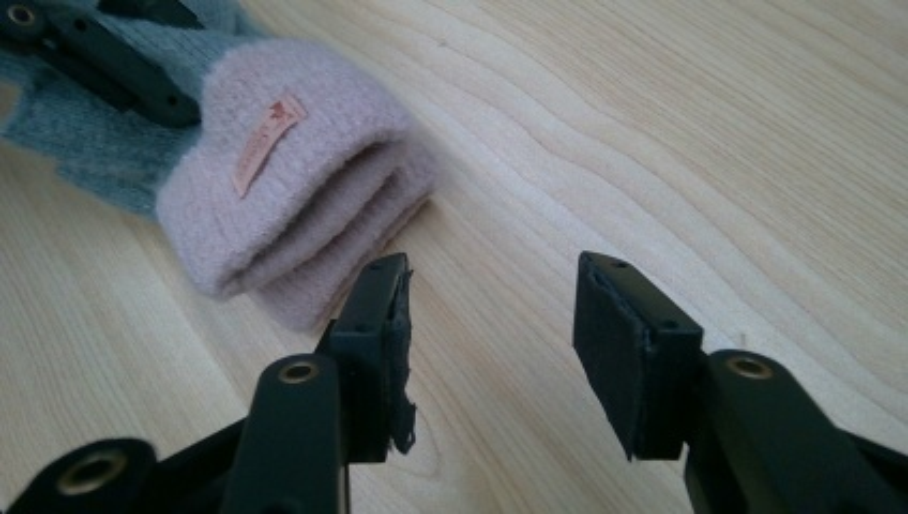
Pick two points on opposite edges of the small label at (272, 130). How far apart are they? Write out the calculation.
Physical span ≈ 3.1 cm
Endpoints: (234, 181), (296, 99)
Apparent span = sqrt((296 - 234)^2 + (181 - 99)^2) = 103 px
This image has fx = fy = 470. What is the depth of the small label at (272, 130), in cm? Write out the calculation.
Distance = focal length * physical span / apparent span = 470 * 3.1 / 103 = 14.1 cm
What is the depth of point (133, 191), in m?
0.175
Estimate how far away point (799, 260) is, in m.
0.161
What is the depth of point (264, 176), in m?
0.136
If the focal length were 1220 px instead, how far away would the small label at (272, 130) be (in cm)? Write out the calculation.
Distance = focal length * physical span / apparent span = 1220 * 3.1 / 103 = 36.7 cm
